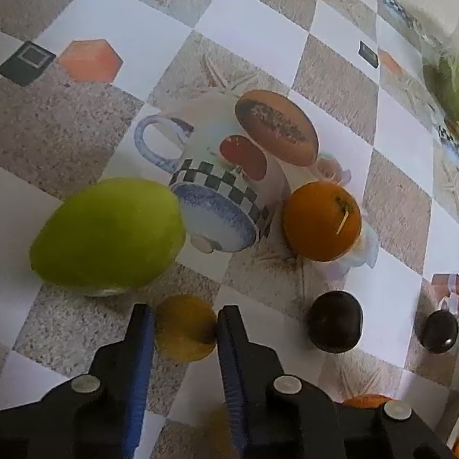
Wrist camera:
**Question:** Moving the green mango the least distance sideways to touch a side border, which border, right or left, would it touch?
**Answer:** left

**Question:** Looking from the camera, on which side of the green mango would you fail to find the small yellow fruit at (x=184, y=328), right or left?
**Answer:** left

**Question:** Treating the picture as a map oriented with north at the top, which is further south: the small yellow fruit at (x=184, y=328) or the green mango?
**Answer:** the small yellow fruit

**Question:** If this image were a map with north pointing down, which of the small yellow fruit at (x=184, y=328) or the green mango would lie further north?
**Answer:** the small yellow fruit

